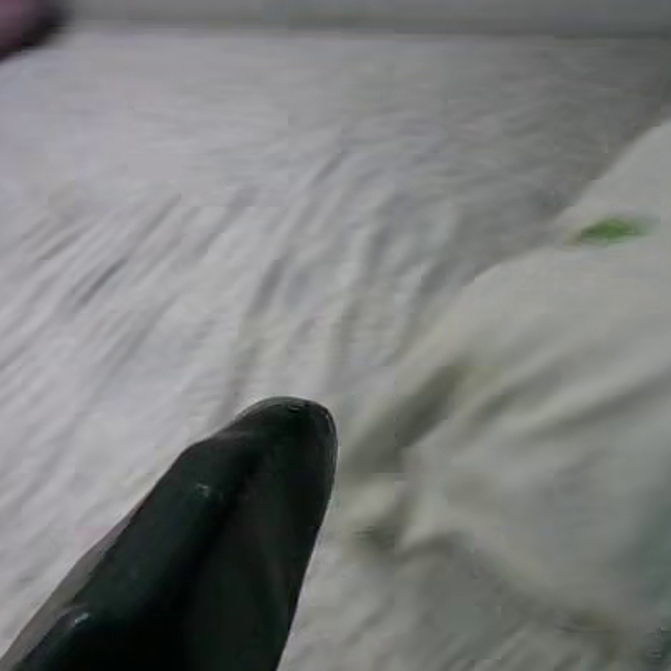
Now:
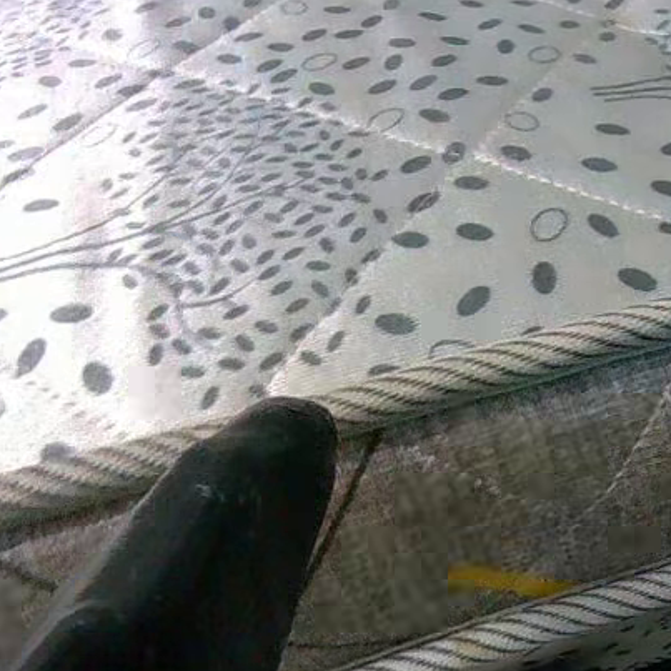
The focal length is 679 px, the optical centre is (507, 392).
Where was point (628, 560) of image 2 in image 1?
out of view
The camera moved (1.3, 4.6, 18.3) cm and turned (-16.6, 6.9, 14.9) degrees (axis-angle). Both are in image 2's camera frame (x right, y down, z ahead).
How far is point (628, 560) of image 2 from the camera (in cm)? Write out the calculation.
Match in image 1: out of view, so can't triangulate
Estimated depth ≈ 15.7 cm
